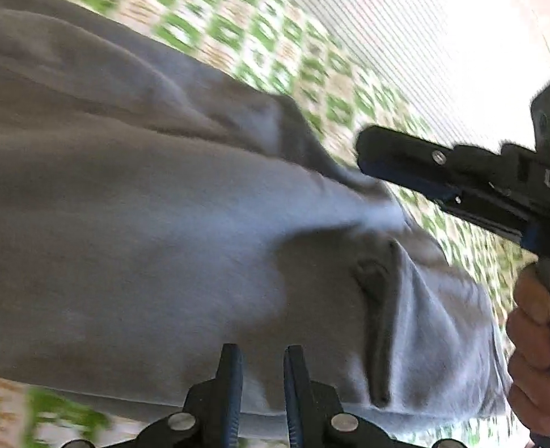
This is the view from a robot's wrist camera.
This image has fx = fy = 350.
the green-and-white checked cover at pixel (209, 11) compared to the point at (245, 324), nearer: the point at (245, 324)
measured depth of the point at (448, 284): 278mm
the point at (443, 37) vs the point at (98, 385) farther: the point at (443, 37)
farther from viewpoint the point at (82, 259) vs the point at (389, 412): the point at (389, 412)
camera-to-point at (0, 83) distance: 121mm
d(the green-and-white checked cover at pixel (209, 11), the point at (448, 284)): 322mm
